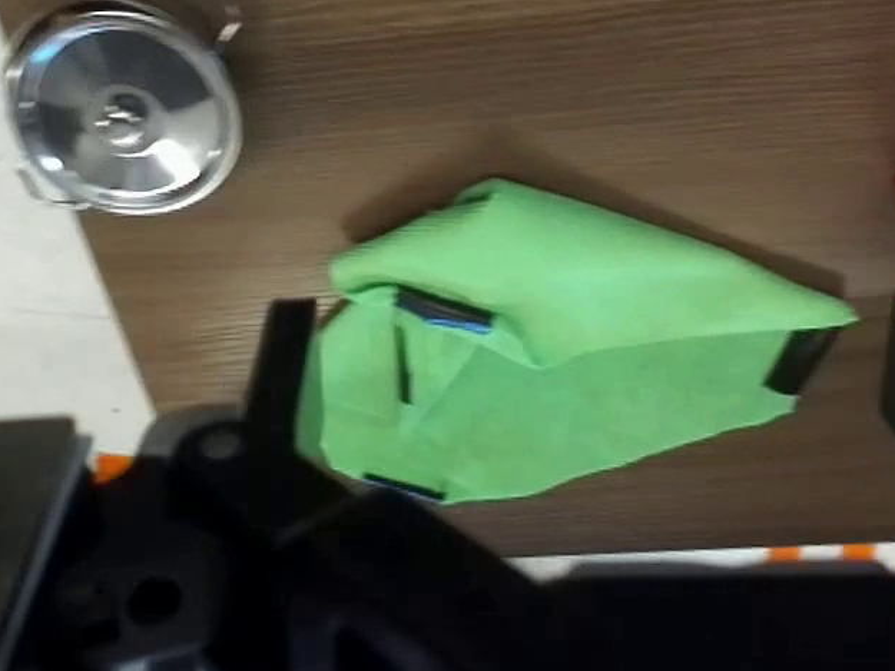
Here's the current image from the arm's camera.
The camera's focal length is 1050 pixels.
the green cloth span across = 23.9 centimeters.
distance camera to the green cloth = 56.1 centimeters.
